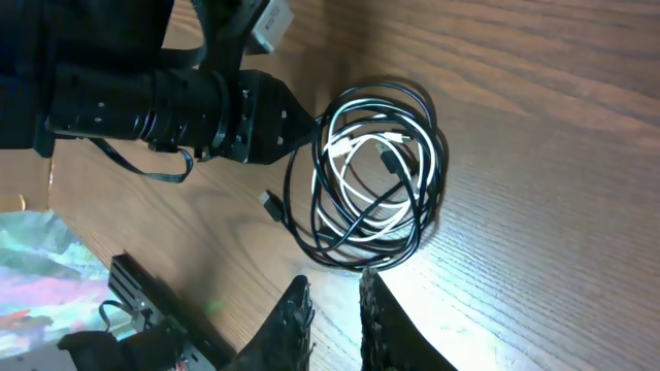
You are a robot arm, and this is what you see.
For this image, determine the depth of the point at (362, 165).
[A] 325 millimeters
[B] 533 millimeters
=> A
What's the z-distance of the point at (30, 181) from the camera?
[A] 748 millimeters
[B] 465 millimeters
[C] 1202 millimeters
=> A
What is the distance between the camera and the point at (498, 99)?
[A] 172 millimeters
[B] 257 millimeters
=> B
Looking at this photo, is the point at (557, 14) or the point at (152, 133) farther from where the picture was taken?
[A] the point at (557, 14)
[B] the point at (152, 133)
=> A
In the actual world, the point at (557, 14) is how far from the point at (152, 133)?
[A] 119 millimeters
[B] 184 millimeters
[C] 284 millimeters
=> C
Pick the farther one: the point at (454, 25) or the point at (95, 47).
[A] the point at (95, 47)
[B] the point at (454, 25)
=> B
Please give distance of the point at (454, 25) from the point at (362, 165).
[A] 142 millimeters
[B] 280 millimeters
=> A
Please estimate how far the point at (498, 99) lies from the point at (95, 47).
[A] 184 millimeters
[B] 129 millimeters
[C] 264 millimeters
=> C
